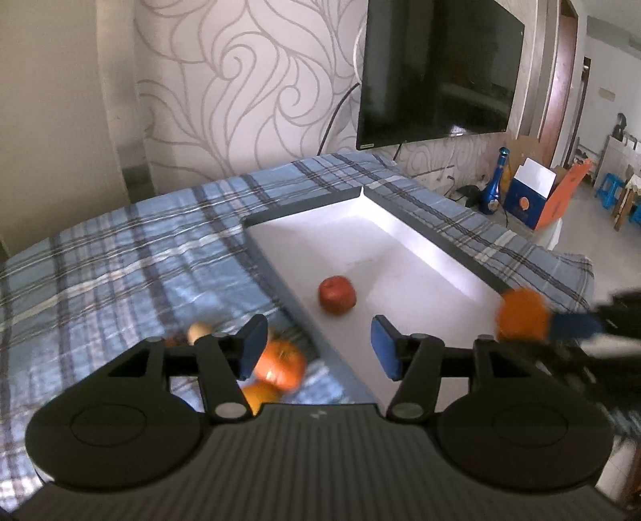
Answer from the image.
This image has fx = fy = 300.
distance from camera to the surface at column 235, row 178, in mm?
462 mm

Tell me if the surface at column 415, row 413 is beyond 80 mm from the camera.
No

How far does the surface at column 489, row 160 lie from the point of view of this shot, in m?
1.325 m

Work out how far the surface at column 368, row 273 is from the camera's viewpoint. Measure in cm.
31.7 cm

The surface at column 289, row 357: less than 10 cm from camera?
No

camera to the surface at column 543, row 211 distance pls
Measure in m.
1.063 m

